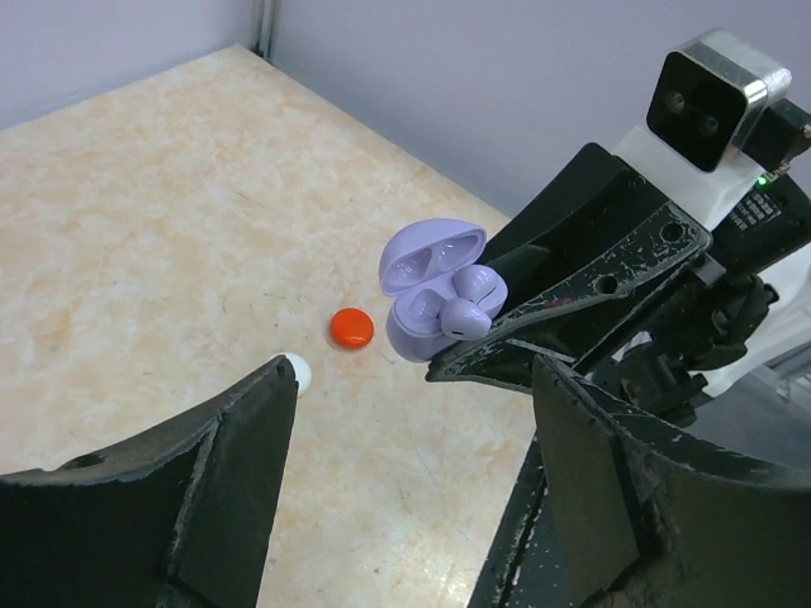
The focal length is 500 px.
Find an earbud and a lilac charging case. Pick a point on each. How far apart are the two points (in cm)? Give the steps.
Earbud: pixel (474, 281), depth ~ 17.6 cm
Lilac charging case: pixel (421, 260), depth ~ 17.5 cm
Gap in the image plane ~ 2.0 cm
Depth gap = 17.6 - 17.5 = 0.1 cm
Total distance = sqrt(gap in the image plane**2 + depth gap**2) = sqrt(2.0**2 + 0.1**2) = 2.0 cm
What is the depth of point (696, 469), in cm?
6.7
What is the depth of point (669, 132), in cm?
20.6
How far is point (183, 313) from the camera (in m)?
0.507
